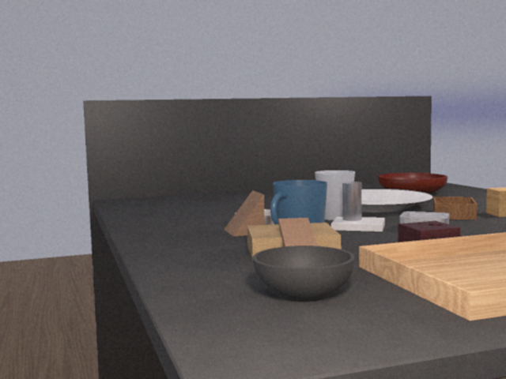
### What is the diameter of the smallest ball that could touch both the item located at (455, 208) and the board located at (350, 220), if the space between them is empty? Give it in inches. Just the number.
4

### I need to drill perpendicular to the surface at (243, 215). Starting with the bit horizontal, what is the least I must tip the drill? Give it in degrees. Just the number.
39

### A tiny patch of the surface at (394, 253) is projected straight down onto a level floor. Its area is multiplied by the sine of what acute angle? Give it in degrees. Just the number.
0

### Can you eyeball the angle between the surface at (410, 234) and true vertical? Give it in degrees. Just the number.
0

